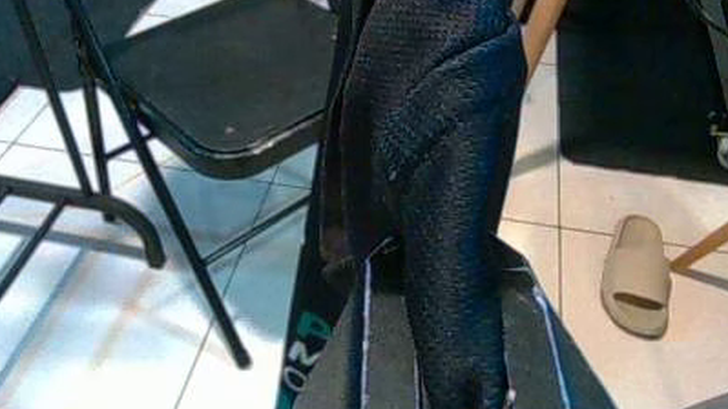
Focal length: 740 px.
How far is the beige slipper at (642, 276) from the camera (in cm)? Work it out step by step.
Physical span ≈ 10.9 cm
Opposite edges: (602, 272), (670, 279)
Span in the image = √((670 - 602)² + (279 - 272)²) = 68 px
Depth = focal length × physical span / span in the image = 740 × 10.9 / 68 = 118.6 cm
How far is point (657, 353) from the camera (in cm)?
115.3
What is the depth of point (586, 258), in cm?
130.9
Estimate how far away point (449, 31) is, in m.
0.08
